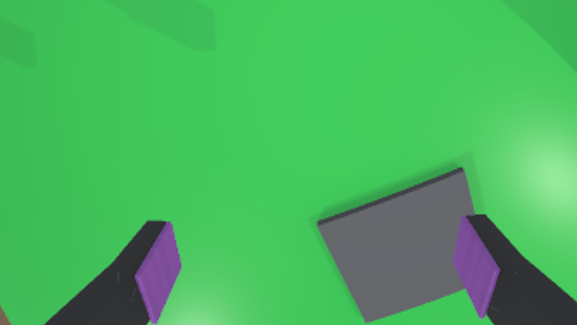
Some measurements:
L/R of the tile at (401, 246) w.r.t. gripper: Right.
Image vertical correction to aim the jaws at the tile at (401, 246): Down.
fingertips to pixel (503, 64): Right: 9.4 cm, up: 4.1 cm, forward: 8.5 cm.
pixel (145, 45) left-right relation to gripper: Left.
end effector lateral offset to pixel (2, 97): Left: 19.2 cm.
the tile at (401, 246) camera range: 20.0 cm.
